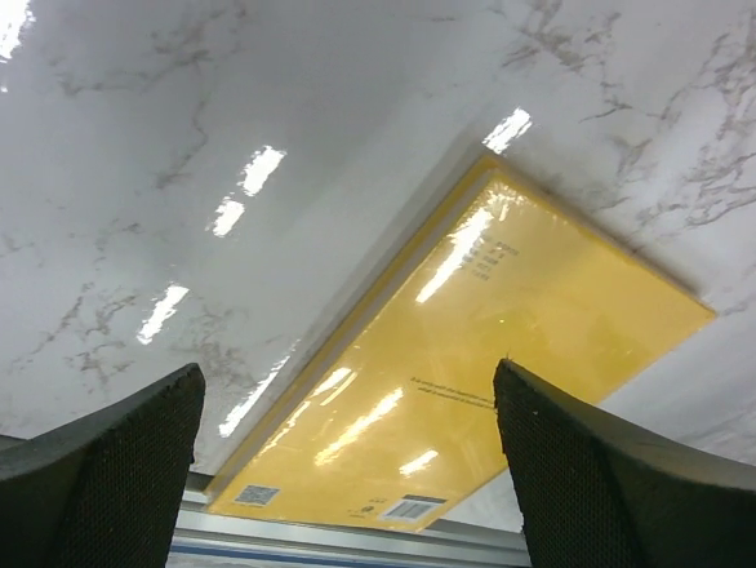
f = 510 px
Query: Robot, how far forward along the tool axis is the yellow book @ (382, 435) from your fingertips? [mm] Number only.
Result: 25
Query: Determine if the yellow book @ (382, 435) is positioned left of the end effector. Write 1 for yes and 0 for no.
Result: 0
